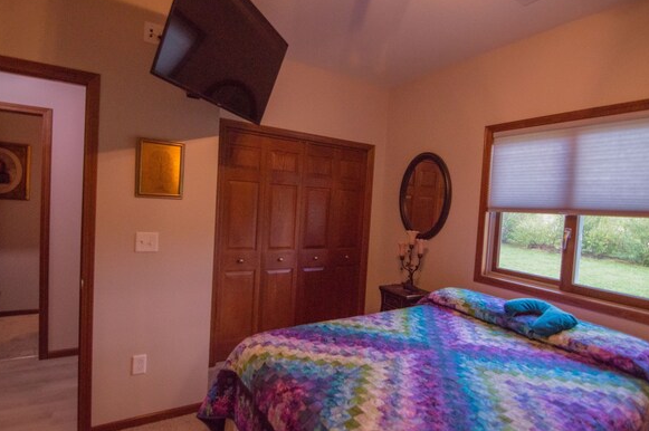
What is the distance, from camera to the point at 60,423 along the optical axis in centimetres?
205

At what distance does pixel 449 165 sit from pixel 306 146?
1281 millimetres

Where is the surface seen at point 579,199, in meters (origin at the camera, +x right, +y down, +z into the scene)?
(1.58, -0.10, 2.05)

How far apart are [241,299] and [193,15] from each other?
7.05ft

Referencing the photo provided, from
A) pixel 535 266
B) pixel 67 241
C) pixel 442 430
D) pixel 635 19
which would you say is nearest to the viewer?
pixel 442 430

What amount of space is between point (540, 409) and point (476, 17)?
2203 millimetres

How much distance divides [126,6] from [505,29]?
237 centimetres

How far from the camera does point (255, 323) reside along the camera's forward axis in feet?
9.74

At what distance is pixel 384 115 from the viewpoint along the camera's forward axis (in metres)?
3.52

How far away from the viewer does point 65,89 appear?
2876 mm

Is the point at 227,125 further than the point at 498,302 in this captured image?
Yes

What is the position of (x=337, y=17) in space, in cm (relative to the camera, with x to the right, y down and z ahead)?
(9, -131, 225)

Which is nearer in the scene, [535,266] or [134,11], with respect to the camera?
[134,11]

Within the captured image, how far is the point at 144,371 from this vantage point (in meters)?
2.09

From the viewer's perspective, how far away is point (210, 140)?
2.25 metres

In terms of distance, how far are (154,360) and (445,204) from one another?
7.97 feet

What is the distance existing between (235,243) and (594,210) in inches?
100

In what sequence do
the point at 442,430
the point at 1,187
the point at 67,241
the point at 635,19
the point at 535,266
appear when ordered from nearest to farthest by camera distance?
1. the point at 442,430
2. the point at 635,19
3. the point at 535,266
4. the point at 67,241
5. the point at 1,187

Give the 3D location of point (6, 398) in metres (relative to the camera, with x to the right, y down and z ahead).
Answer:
(-2.13, 1.23, 2.27)

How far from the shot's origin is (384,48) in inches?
104

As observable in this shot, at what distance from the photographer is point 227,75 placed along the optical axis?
5.89 ft

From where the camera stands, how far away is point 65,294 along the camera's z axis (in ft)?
9.72

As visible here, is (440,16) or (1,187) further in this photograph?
(1,187)
